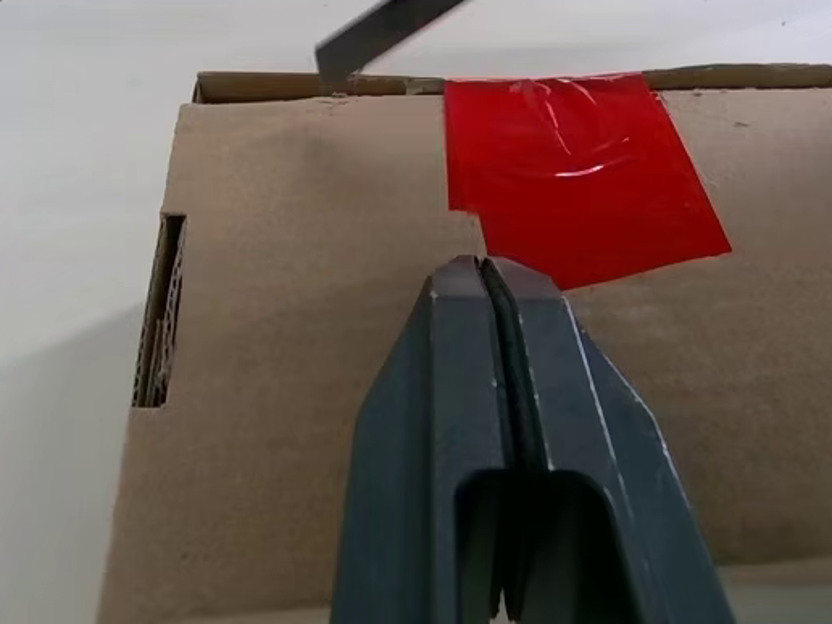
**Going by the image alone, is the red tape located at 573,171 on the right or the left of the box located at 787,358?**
Left.

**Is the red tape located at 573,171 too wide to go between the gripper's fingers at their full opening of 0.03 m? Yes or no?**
Yes.

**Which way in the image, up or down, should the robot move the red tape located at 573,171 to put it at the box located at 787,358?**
Down.

